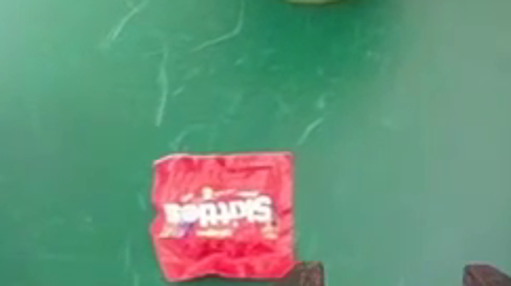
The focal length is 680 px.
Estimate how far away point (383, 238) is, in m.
0.385
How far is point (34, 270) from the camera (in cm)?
38.1
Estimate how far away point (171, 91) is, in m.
0.412
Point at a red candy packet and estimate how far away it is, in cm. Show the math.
Position in the image: (223, 228)
Opposite edges: (156, 217), (293, 217)
Apparent size = 293 - 156 = 137 px
True size ≈ 7.6 cm
Depth = focal length * true size / apparent size = 680 * 7.6 / 137 = 37.7 cm
